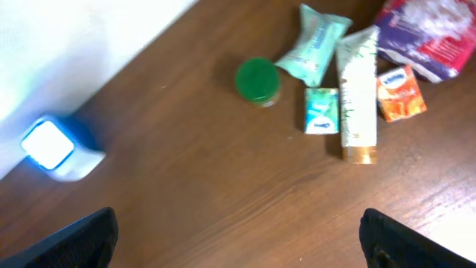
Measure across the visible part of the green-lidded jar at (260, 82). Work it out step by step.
Real size ≈ 6.9 cm
Endpoints: (235, 82), (280, 82)
Apparent size = 280 - 235 = 45 px
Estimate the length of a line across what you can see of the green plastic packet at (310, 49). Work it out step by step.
Real size ≈ 11.2 cm
Endpoints: (298, 78), (326, 14)
Apparent size = √((326 - 298)² + (78 - 14)²) = 70 px
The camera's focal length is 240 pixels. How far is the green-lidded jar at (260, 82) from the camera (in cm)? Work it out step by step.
Depth = focal length · real size / apparent size = 240 · 6.9 / 45 = 36.8 cm
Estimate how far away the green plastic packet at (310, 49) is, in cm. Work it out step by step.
Depth = focal length · real size / apparent size = 240 · 11.2 / 70 = 38.4 cm
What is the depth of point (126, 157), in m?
0.52
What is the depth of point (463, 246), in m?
0.37
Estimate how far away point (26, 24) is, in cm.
35.1
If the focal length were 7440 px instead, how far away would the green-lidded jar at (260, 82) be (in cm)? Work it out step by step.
Depth = focal length · real size / apparent size = 7440 · 6.9 / 45 = 1140.8 cm
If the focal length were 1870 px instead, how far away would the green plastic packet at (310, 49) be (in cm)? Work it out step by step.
Depth = focal length · real size / apparent size = 1870 · 11.2 / 70 = 299.2 cm
